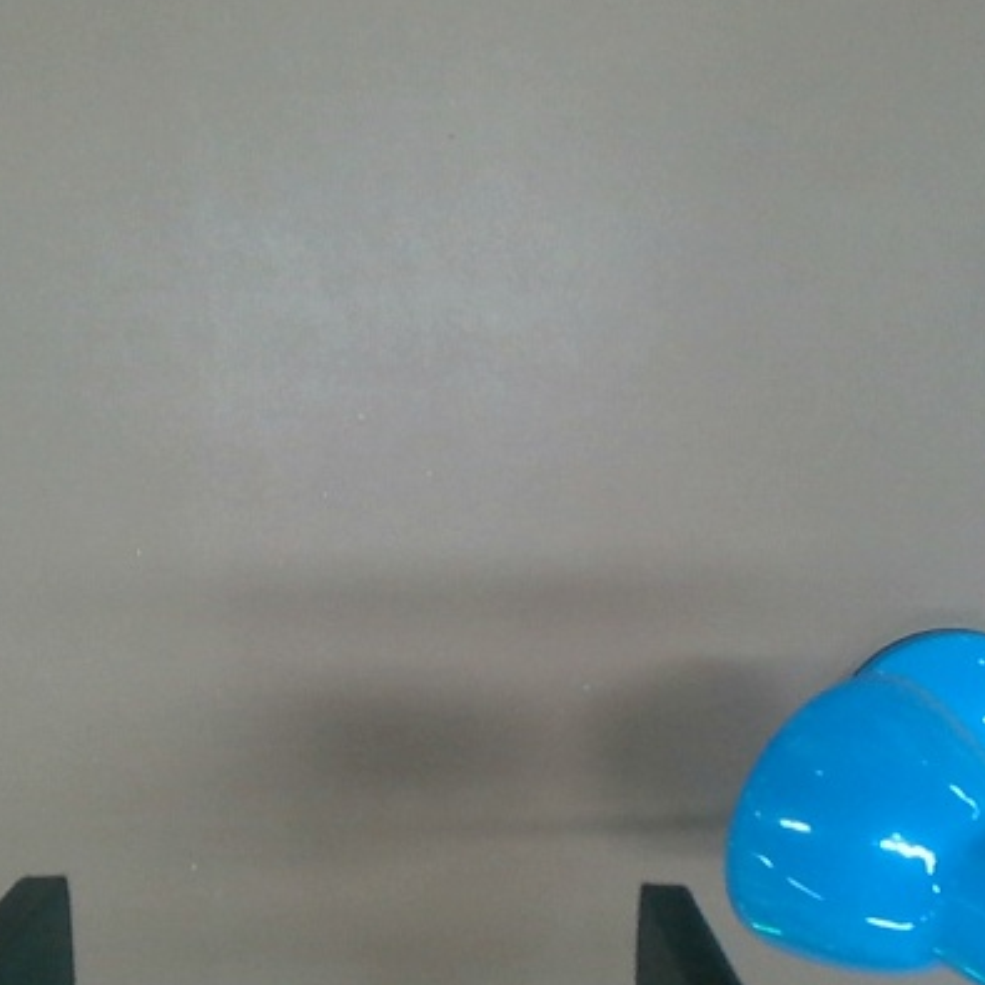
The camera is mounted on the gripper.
Question: Camera view: the lamp left or right of the gripper?
Answer: right

Question: How much does the wrist need to advance for the fingertips to be even with the lamp (cm)? Roughly is fine.
Answer: 16

